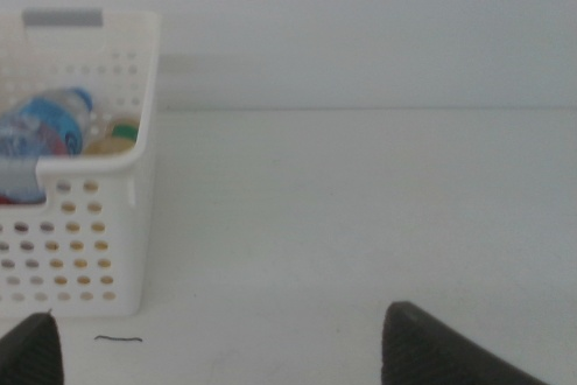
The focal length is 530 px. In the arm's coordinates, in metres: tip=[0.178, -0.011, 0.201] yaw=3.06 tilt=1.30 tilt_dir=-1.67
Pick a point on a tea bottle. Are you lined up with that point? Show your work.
Tea bottle: pixel (112, 138)
Where the gripper would land if it went straight down: below the image
Gap right in the image ≈ -0.079 m
Gap up in the image ≈ 0.336 m
Image right, in the arm's axes = (cos(yaw), sin(yaw)) = (cos(3.06), sin(3.06)) = (-0.997, 0.082)
Image up, in the arm's axes = (-sin(yaw), cos(yaw)) = (-0.082, -0.997)
Move = gap right * image right + gap up * image up = -0.079 * (-0.997, 0.082) + 0.336 * (-0.082, -0.997) = (0.051, -0.341) m
Target = tip + move = (0.178, -0.011) + (0.051, -0.341) = (0.229, -0.352) m
Length of the move = sqrt(0.051^2 + (-0.341)^2) = 0.345 m
Lined up (within 0.02 m)? 0.345 >= 0.02, so no
